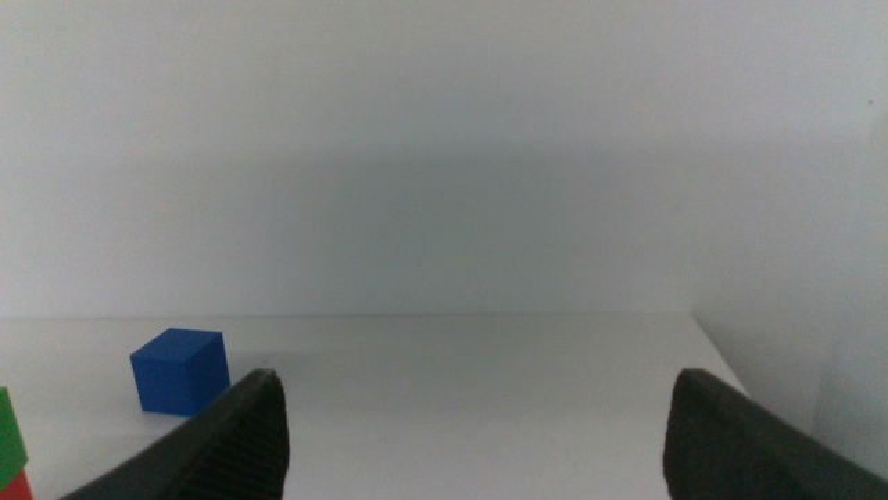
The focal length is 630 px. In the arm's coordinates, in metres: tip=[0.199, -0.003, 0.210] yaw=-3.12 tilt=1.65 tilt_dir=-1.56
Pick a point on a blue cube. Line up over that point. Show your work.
Blue cube: pixel (182, 371)
Going straight down, the gripper lands: below the picture
Error right in the picture ≈ -0.213 m
Error up in the picture ≈ 0.333 m
Picture right, in the arm's axes = (cos(yaw), sin(yaw)) = (cos(-3.12), sin(-3.12)) = (-1.000, -0.022)
Picture up, in the arm's axes = (-sin(yaw), cos(yaw)) = (0.022, -1.000)
Move = error right * picture right + error up * picture up = -0.213 * (-1.000, -0.022) + 0.333 * (0.022, -1.000) = (0.220, -0.328) m
Goal = tip + move = (0.199, -0.003) + (0.220, -0.328) = (0.419, -0.331) m
Distance to move = sqrt(0.220^2 + (-0.328)^2) = 0.395 m
Already lined up (within 0.02 m)? 0.395 >= 0.02, so no
